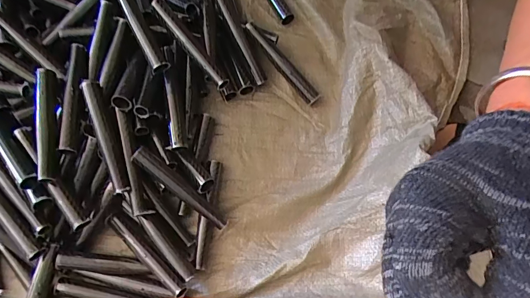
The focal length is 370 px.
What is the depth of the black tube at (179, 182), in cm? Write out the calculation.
Edge pixels: (136, 150), (225, 226)
True size ≈ 15.3 cm
Size in the image = sqrt((225 - 136)^2 + (226 - 150)^2) = 117 px
Depth = focal length * true size / size in the image = 370 * 15.3 / 117 = 48.4 cm
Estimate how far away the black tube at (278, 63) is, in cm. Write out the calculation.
Edge pixels: (245, 22), (316, 102)
True size ≈ 16.0 cm
Size in the image = sqrt((316 - 245)^2 + (102 - 22)^2) = 107 px
Depth = focal length * true size / size in the image = 370 * 16.0 / 107 = 55.3 cm
